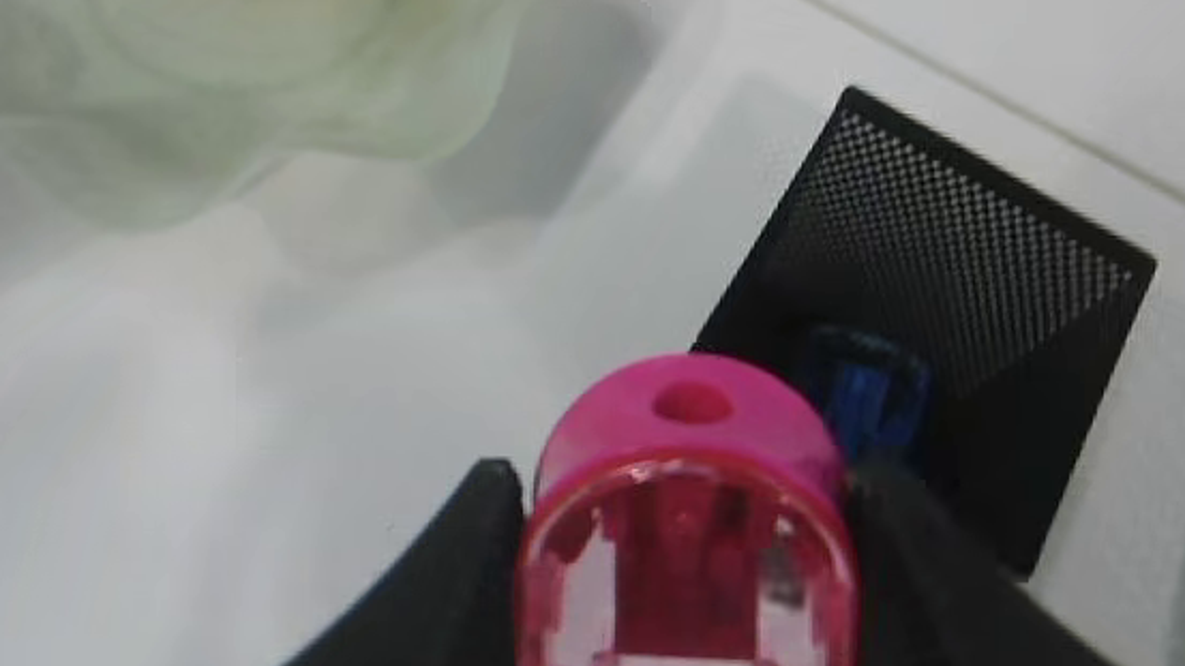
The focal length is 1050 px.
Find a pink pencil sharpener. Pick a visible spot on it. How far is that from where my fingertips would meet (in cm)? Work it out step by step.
Where the fingertips would meet: at (679, 487), depth ≈ 12.1 cm
Pink pencil sharpener: at (688, 574), depth ≈ 10.7 cm
Ahead = object depth - fingertip depth = 10.7 - 12.1 = -1.4 cm
Right of the fingertips ≈ 0.1 cm
Down from the fingertips ≈ 0.6 cm
Total distance = √(ahead² + right² + down²) = √((-1.4)² + 0.1² + 0.6²) = 1.5 cm
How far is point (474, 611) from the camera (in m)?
0.089
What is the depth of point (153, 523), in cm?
26.6
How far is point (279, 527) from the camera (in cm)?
27.0
